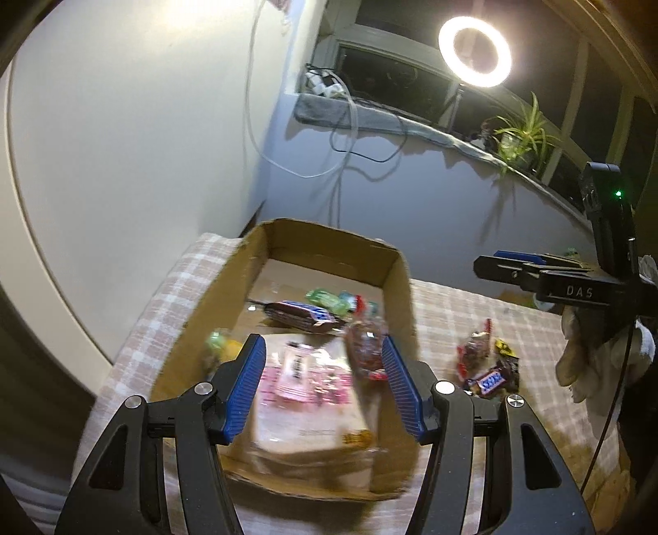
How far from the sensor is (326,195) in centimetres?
69.5

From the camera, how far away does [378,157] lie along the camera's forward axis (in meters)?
0.611

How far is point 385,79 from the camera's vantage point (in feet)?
3.331

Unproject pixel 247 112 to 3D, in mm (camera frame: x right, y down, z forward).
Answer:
(-140, -294, 380)

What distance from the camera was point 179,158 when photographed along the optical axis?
23.8cm

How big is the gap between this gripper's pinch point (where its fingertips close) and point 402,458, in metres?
0.105

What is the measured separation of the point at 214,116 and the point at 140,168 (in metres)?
0.157

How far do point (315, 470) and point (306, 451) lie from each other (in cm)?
3.6

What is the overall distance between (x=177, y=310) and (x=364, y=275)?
226 millimetres

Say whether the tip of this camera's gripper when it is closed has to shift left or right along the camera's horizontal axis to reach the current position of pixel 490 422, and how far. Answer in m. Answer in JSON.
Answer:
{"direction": "right", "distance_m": 0.053}

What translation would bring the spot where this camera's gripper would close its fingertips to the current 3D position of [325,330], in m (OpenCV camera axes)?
(0.001, 0.014, 0.081)

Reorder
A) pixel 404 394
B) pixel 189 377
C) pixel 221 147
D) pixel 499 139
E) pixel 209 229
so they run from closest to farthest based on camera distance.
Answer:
pixel 404 394 < pixel 189 377 < pixel 221 147 < pixel 209 229 < pixel 499 139

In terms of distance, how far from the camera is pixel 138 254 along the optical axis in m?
0.210

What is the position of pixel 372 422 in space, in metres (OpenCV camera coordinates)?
(0.041, 0.128, 0.189)

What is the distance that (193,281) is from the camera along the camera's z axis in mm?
267

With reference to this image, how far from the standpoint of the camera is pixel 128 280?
19.9cm

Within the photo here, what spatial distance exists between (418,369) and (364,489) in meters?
0.142

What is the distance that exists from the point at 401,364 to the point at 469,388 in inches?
7.94

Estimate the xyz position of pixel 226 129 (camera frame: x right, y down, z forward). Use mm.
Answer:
(-153, -224, 329)

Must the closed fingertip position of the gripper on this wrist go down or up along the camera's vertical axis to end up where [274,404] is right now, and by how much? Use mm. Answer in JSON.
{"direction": "down", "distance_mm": 51}

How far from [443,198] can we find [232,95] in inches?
23.83

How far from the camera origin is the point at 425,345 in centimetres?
27.1

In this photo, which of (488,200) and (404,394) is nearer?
(404,394)

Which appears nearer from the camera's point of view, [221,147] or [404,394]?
[404,394]

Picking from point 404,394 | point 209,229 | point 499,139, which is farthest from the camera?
point 499,139

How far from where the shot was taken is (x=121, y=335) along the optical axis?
7.58 inches

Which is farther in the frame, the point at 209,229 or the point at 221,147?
the point at 209,229
